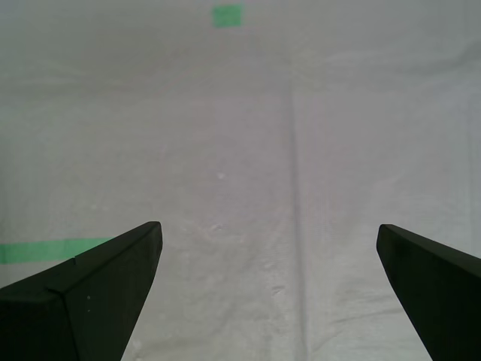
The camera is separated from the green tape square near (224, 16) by 275 mm.
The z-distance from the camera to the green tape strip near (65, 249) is 274 mm.
